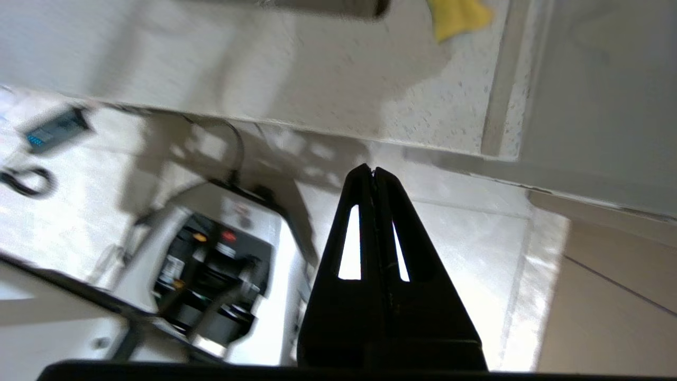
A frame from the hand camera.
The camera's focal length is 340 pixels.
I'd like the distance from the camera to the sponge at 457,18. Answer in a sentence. The sponge at 457,18 appears at a camera distance of 29.5 cm.
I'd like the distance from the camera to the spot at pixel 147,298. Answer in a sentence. The spot at pixel 147,298 appears at a camera distance of 104.7 cm.
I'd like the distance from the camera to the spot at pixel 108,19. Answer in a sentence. The spot at pixel 108,19 appears at a camera distance of 33.0 cm.
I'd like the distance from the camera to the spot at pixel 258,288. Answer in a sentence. The spot at pixel 258,288 appears at a camera distance of 104.9 cm.
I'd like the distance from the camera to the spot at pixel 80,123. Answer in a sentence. The spot at pixel 80,123 appears at a camera distance of 123.6 cm.
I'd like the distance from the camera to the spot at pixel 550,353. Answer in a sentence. The spot at pixel 550,353 appears at a camera distance of 123.1 cm.
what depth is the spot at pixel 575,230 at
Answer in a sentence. The picture puts the spot at pixel 575,230 at a depth of 116.8 cm.
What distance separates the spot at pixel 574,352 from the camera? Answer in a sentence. The depth of the spot at pixel 574,352 is 111.4 cm.
